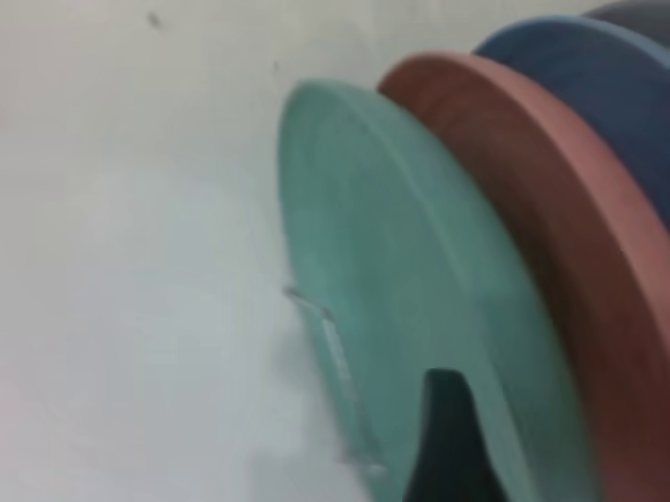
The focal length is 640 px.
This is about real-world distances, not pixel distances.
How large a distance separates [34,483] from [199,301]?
11.3 centimetres

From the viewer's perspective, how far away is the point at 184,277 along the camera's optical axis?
1.053 feet

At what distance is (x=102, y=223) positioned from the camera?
0.318 m

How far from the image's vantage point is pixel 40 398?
1.002 feet

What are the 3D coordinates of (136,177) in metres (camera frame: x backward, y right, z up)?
(-0.323, -0.097, 0.040)

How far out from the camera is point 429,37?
1.164ft

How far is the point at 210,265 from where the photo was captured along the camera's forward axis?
1.061ft

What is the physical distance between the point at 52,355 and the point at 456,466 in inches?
10.46

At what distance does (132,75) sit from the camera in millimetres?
328

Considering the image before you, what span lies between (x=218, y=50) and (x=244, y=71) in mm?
17

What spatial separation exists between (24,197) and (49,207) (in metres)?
0.013

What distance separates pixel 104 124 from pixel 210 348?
0.411 feet

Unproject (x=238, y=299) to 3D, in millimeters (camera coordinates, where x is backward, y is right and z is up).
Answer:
(-323, -46, -22)

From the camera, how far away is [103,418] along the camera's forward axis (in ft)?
1.011

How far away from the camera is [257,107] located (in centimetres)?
33.6

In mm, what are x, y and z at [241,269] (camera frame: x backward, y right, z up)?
(-325, -45, -7)

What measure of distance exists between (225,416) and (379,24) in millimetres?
224

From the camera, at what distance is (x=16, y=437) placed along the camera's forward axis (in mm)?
302
